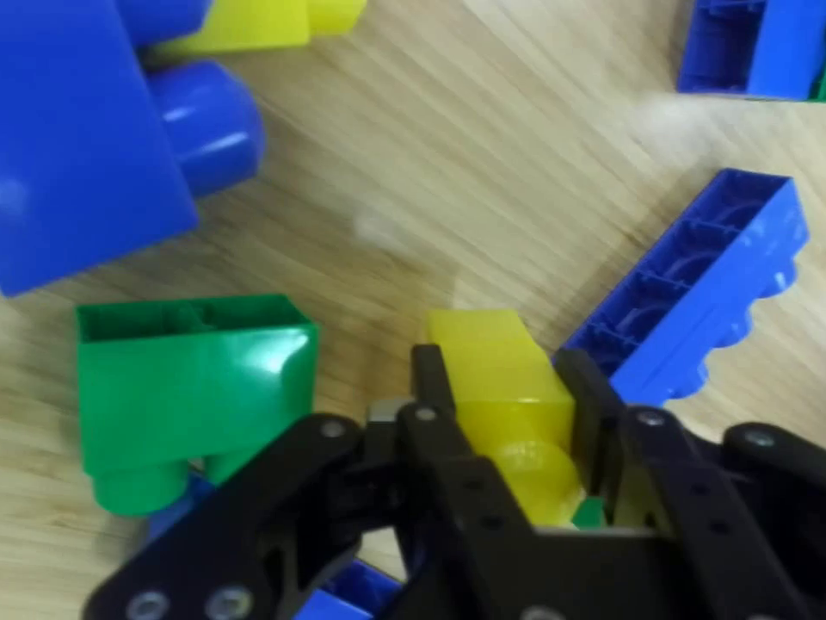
A string stretched from the long blue brick seen at [704, 284] to the yellow brick seen at [502, 379] would measure 13.9 centimetres.
The green brick seen at [197, 387] is roughly 6.0 centimetres across.
Looking through the camera, the long blue brick seen at [704, 284] is about 25.0 centimetres away.
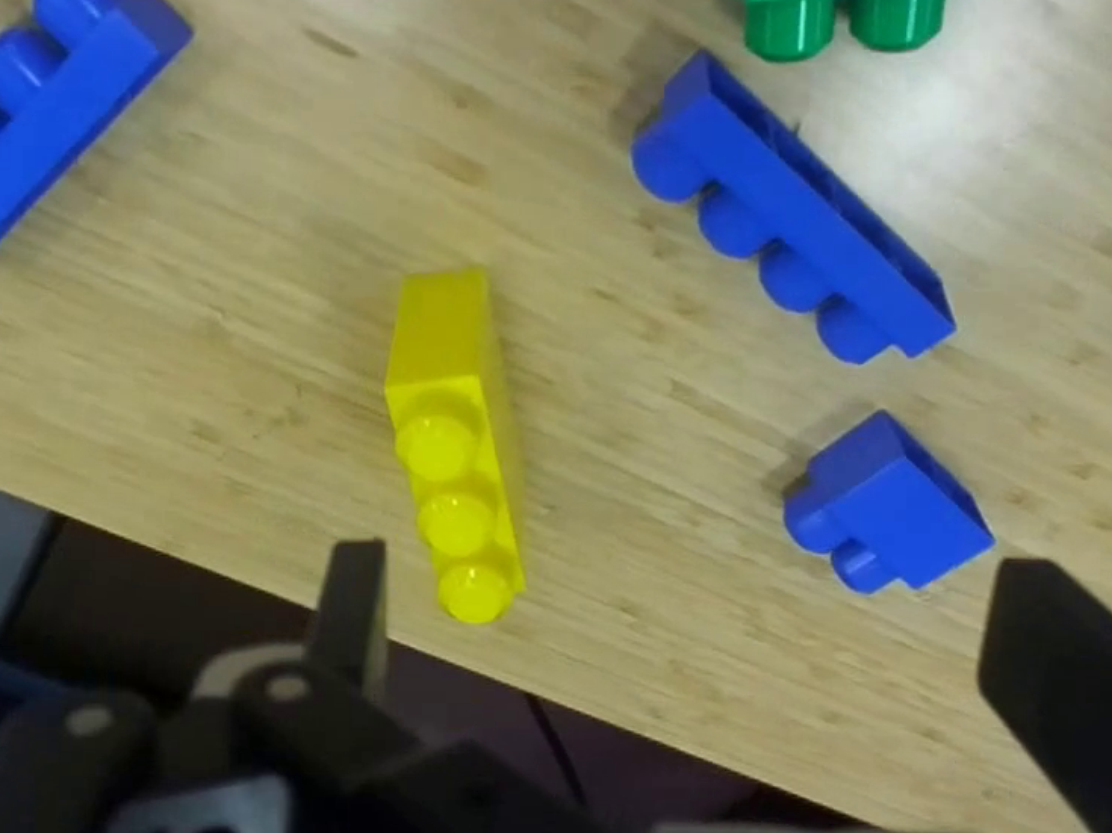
A string stretched from the long blue block seen at [804, 216] to the small blue block seen at [894, 510] would measure 13.5 centimetres.
The small blue block seen at [894, 510] is roughly 7.0 centimetres across.
Looking through the camera, the yellow block seen at [457, 421] is about 34.1 centimetres away.
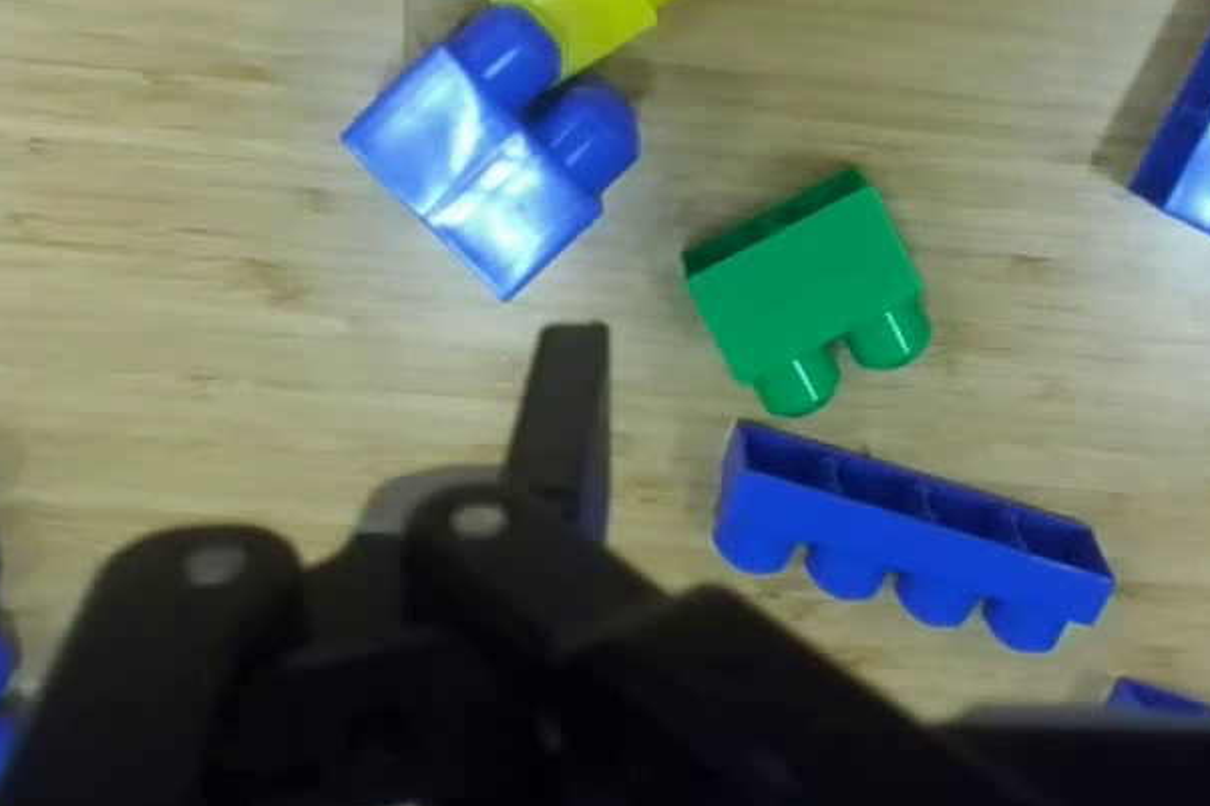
A string stretched from the green two-stud brick seen at [811, 284] to the blue four-stud brick seen at [913, 527] would measure 8.5 centimetres.
The blue four-stud brick seen at [913, 527] is roughly 4.2 centimetres across.
Looking through the camera, the green two-stud brick seen at [811, 284] is about 43.6 centimetres away.
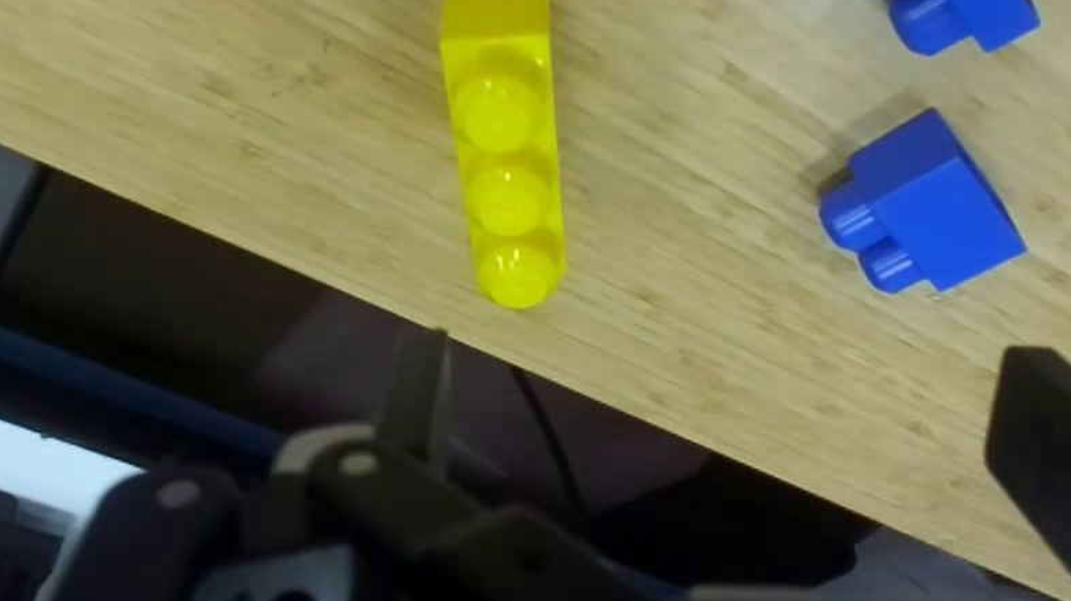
A string stretched from the small blue block seen at [931, 198] to the tall yellow block seen at [504, 118] would measure 18.8 centimetres.
Looking through the camera, the tall yellow block seen at [504, 118] is about 27.6 centimetres away.
